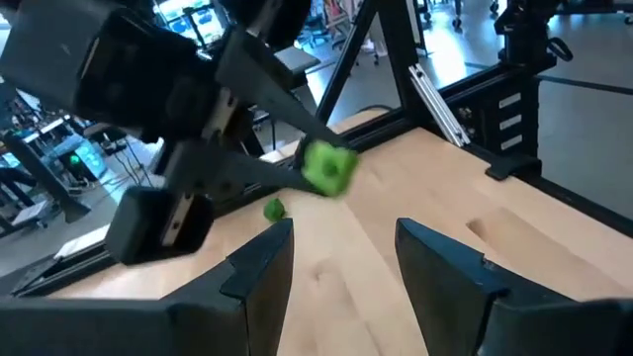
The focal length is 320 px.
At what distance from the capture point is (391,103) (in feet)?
2.066

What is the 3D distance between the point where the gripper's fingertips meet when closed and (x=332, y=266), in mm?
259

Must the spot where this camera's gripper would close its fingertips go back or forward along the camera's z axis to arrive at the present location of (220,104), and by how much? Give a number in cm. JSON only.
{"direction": "forward", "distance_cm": 7.0}

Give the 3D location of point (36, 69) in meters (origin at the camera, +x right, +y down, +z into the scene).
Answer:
(-0.109, -0.043, 0.123)

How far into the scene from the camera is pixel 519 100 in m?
0.566

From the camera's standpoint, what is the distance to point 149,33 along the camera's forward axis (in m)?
0.151

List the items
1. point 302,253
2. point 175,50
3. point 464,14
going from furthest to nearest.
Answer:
point 464,14
point 302,253
point 175,50

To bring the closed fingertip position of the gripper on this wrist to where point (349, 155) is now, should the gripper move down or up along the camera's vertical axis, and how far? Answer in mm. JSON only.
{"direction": "up", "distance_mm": 31}

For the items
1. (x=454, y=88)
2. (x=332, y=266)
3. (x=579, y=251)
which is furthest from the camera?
(x=454, y=88)

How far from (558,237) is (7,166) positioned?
15.944ft

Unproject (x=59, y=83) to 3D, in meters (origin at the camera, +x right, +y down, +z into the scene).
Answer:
(-0.101, -0.038, 0.124)

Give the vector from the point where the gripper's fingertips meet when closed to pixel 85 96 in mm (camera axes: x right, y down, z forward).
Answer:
(-106, -54, 21)

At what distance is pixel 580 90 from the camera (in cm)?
191.3

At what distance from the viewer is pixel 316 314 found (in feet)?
1.018

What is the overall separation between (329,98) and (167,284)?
35.6 centimetres

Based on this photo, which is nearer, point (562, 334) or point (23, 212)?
point (562, 334)

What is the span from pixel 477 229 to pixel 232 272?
317 mm

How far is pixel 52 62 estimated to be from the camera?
0.402 feet

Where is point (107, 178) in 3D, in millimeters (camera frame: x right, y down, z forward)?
(-2651, -35, 3977)

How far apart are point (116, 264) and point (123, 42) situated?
19.93 inches

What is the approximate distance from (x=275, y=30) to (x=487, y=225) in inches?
10.81

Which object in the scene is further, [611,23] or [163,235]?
[611,23]

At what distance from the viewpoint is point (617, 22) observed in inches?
101.90

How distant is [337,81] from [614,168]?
4.828 ft

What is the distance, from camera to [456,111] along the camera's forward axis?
554 millimetres

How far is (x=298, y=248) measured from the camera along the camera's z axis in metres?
0.402

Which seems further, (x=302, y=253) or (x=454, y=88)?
(x=454, y=88)
